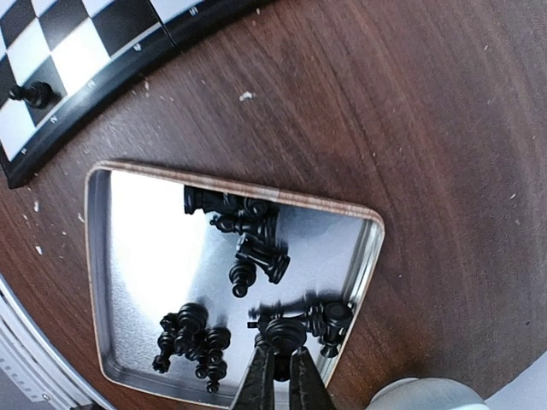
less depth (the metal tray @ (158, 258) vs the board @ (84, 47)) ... The board
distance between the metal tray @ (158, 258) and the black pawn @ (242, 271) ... 2 inches
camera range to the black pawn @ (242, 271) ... 6 inches
